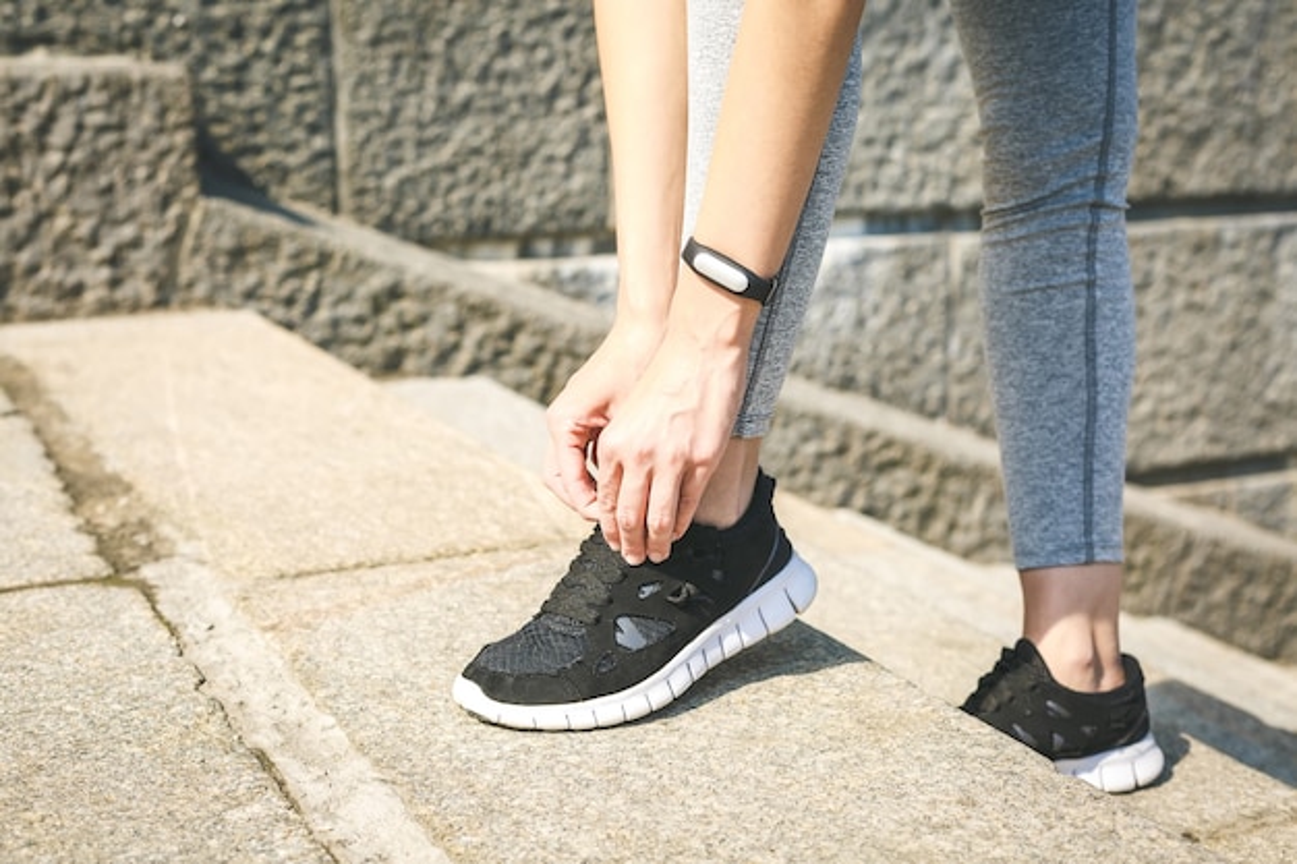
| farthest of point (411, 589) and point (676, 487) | point (411, 589) |
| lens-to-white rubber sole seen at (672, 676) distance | 4.6 feet |
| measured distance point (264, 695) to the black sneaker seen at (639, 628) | 0.8 feet |
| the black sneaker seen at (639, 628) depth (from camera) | 4.6 feet |
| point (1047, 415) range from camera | 5.2 feet |
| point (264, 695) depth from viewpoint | 4.6 feet |
